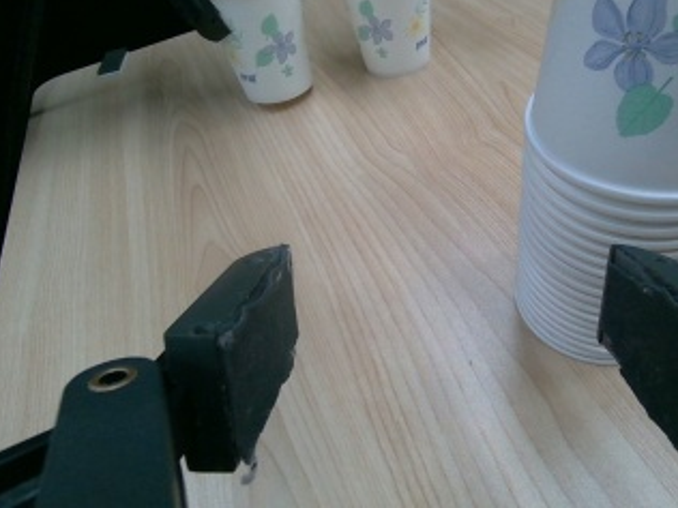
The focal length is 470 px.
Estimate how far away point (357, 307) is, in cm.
23.0
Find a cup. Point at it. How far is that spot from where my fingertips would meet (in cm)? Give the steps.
Where the fingertips would meet: at (448, 277), depth ~ 11.2 cm
Cup: at (262, 16), depth ~ 30.4 cm
Forward = object depth - fingertip depth = 30.4 - 11.2 = 19.2 cm
Right of the fingertips ~ -10.6 cm
Down from the fingertips ~ -16.0 cm
Distance = sqrt(forward**2 + right**2 + down**2) = sqrt(19.2**2 + (-10.6)**2 + (-16.0)**2) = 27.1 cm
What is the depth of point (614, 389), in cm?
18.6
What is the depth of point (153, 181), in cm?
32.1
